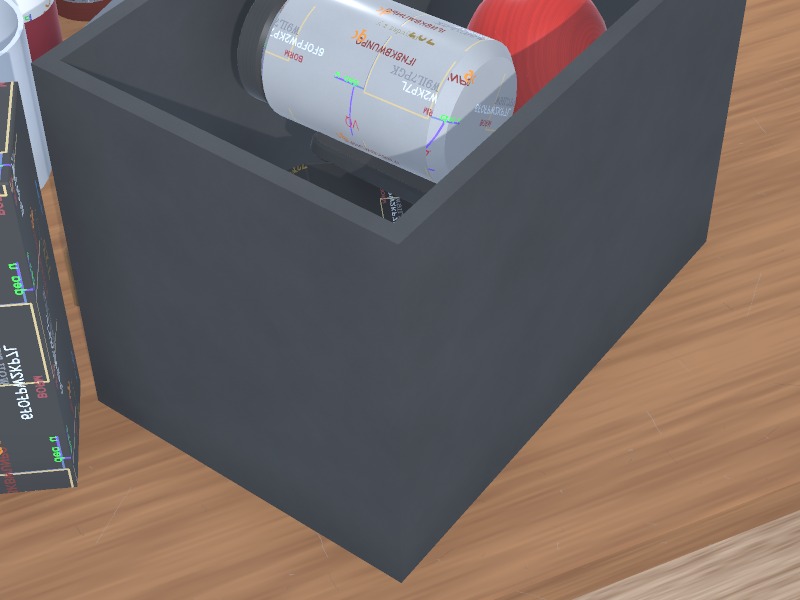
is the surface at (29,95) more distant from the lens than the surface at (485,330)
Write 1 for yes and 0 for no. 1
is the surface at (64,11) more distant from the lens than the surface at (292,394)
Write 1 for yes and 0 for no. 1
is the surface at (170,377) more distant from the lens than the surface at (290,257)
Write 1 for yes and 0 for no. 1
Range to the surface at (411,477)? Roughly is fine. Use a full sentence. Relative to the camera, the surface at (411,477) sits at a depth of 29 inches.
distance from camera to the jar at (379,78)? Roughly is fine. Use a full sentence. Looking through the camera, the jar at (379,78) is about 29 inches away.
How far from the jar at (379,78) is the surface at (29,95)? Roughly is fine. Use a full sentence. Measured point to point, the surface at (29,95) and the jar at (379,78) are 12 inches apart.
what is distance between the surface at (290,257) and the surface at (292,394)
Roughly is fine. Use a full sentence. The estimated distance from the surface at (292,394) to the surface at (290,257) is 3 inches.
